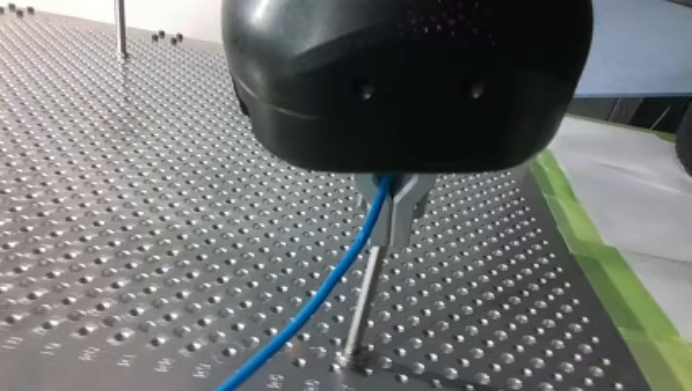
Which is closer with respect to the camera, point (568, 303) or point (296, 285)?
point (296, 285)

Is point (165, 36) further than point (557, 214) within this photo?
Yes

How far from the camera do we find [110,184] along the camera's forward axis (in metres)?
0.407

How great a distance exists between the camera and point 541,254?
430mm

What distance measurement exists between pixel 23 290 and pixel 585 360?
1.157 ft

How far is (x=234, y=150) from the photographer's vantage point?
505mm

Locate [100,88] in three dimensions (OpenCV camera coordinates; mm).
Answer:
(-291, -142, 577)

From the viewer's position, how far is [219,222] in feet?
1.273

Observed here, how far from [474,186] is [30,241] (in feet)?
1.305

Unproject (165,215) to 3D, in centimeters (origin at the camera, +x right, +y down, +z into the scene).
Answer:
(-14.4, 0.4, 38.4)

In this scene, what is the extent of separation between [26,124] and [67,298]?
10.33 inches

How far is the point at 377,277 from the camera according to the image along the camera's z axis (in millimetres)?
261

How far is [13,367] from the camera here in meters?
0.249

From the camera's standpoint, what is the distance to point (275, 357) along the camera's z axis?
284mm

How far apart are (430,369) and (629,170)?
52.4 cm

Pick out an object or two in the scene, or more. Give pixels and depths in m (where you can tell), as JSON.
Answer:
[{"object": "thin plain post", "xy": [364, 300], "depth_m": 0.268}, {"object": "blue cable", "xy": [322, 292]}]

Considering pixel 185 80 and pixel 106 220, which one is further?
pixel 185 80

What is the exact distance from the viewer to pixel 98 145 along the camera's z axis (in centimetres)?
45.9
